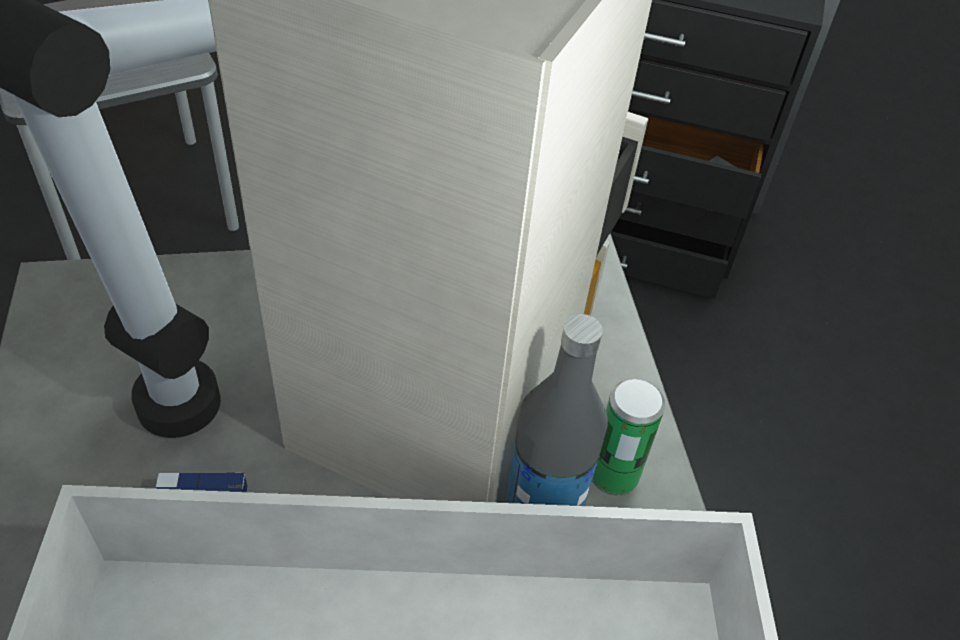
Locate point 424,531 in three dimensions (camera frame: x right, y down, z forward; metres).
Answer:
(-0.050, 0.189, 0.829)

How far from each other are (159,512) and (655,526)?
43.5 cm

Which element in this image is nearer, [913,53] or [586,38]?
[586,38]

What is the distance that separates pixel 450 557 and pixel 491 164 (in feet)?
1.408

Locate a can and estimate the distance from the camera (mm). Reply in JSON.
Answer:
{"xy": [628, 435], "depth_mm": 881}

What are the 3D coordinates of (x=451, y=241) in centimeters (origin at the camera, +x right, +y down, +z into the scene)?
(-2.0, -5.5, 64.4)

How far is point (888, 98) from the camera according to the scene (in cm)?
292.3

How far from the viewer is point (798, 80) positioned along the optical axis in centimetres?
190.2

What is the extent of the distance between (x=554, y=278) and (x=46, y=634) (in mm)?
503

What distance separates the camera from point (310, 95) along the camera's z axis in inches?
24.01

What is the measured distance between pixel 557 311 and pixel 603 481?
22.8 cm

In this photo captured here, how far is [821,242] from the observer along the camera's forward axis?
245.0 centimetres

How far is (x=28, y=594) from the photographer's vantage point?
72.9 cm

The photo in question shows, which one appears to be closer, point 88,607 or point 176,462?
point 88,607

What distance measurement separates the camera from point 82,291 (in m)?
1.103

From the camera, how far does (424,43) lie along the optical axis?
1.772 feet

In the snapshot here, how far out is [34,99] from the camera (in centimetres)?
62.5

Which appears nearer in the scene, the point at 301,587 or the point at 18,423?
the point at 301,587
